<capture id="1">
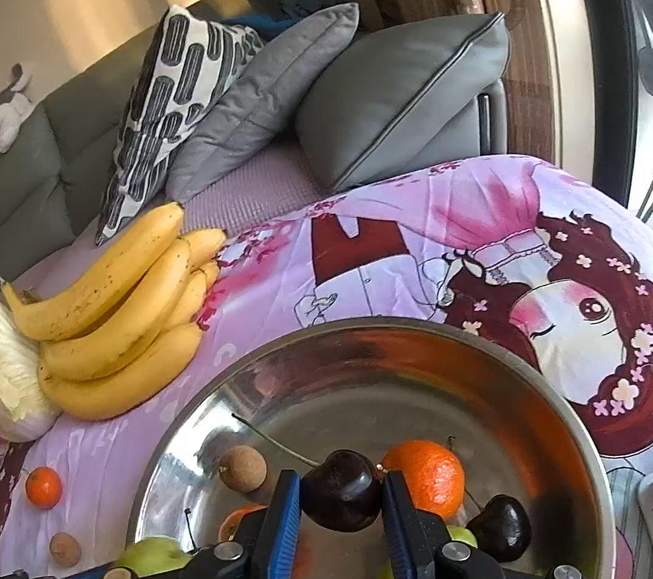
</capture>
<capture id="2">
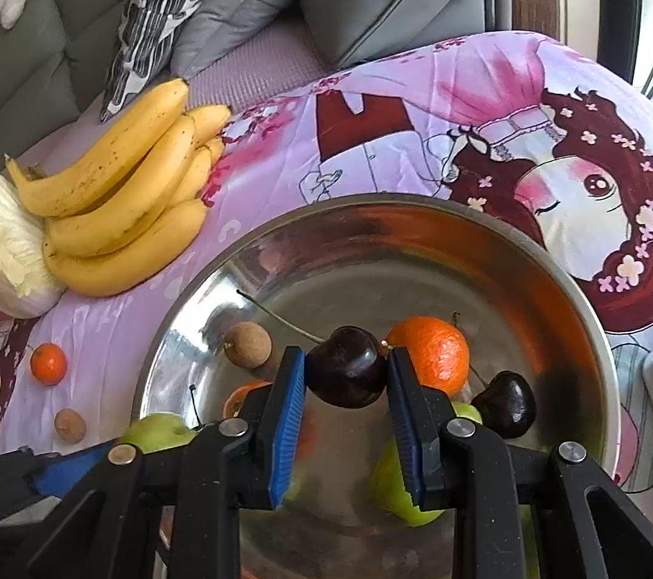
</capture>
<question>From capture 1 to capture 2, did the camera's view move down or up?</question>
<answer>Down</answer>
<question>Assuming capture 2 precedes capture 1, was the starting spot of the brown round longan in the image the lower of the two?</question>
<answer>No</answer>
